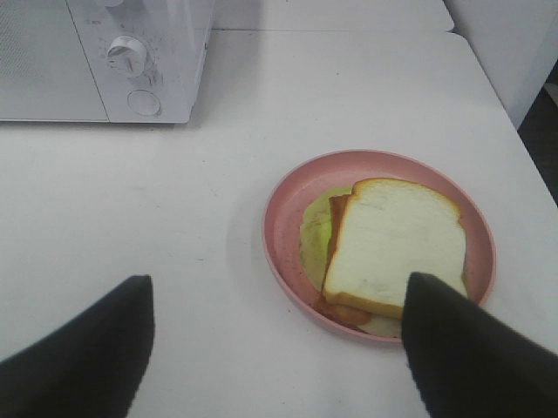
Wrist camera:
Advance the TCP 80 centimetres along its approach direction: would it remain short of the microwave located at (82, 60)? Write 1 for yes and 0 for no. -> 0
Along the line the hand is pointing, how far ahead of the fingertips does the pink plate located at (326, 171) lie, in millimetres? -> Approximately 337 millimetres.
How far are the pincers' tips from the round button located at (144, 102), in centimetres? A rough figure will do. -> Approximately 42 centimetres.
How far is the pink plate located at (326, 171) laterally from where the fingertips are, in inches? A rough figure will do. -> Right: 2 inches.
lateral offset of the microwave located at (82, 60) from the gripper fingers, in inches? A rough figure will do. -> Left: 8 inches.
